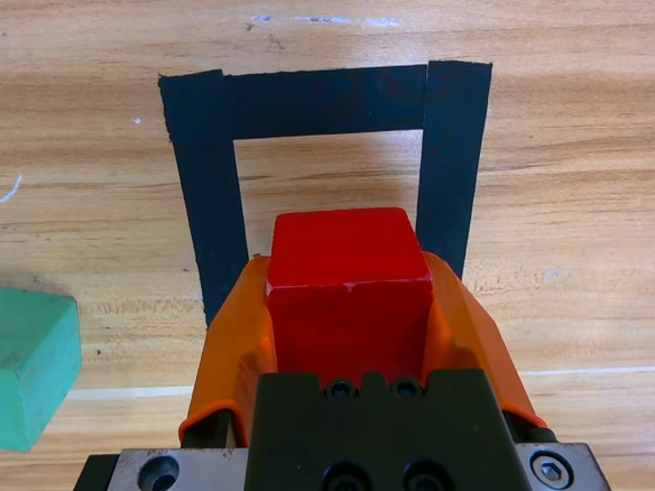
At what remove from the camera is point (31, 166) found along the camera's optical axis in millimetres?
145

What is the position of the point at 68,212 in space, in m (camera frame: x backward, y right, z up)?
(-0.154, -0.092, 0.012)

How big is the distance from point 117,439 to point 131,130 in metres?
0.155

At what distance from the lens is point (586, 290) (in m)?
0.178

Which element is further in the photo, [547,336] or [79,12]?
[547,336]

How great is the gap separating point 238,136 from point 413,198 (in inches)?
2.51

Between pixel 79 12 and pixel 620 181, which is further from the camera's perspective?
pixel 620 181

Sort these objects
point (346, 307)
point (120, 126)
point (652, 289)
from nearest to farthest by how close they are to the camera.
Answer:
point (346, 307), point (120, 126), point (652, 289)

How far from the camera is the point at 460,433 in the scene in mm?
70

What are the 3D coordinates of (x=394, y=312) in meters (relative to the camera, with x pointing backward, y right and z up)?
(-0.114, 0.017, -0.017)

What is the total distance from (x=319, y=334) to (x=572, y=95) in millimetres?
110

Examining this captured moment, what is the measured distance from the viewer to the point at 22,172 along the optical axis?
0.479ft

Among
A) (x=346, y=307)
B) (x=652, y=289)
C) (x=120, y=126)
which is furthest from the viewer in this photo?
(x=652, y=289)

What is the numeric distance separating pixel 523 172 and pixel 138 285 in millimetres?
147

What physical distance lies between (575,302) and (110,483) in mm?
176

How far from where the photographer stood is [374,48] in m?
0.133

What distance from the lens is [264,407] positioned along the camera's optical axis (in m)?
0.075

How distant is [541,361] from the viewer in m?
0.196

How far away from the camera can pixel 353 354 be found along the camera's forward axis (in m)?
0.120

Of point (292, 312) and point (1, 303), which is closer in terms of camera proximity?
point (292, 312)

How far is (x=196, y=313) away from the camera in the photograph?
0.579 feet

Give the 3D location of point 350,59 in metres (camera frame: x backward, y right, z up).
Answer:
(-0.134, 0.007, 0.056)
